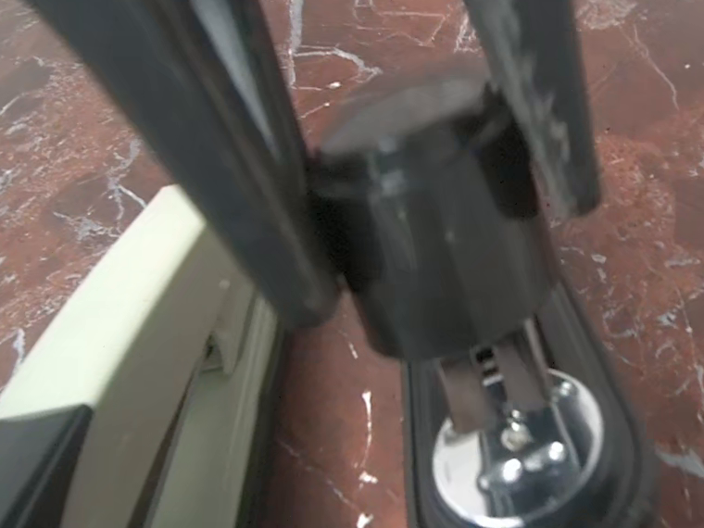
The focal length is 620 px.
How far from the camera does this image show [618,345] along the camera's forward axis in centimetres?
15.1

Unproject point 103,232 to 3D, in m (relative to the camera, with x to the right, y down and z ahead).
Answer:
(-0.083, -0.012, 0.258)

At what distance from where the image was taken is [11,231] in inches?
10.86

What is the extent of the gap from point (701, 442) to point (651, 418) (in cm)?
1.2

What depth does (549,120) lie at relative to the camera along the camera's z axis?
6.0cm

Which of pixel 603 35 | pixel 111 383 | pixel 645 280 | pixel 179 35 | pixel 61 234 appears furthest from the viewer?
pixel 61 234

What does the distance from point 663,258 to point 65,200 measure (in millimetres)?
224

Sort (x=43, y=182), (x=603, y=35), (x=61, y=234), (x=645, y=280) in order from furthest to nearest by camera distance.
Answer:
(x=43, y=182) > (x=61, y=234) > (x=603, y=35) > (x=645, y=280)

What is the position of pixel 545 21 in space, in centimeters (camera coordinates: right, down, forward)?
(1.8, -2.1, 5.5)

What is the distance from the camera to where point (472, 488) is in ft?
0.31

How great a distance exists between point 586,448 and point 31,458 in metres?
0.09

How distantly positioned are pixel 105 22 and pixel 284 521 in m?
0.13

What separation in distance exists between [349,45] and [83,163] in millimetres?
116

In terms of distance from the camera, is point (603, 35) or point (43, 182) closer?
point (603, 35)

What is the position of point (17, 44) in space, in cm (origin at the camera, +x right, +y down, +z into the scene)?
(-17.2, -11.3, 39.7)

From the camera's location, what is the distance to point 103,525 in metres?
0.13

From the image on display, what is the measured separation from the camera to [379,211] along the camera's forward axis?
0.223 feet

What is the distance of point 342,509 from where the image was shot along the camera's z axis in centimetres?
15.5

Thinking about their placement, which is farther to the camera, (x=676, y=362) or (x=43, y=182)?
(x=43, y=182)

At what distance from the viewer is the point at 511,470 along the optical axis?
0.297 feet

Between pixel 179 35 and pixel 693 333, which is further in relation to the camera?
pixel 693 333

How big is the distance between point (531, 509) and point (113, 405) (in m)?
0.08

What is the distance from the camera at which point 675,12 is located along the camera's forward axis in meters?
0.23
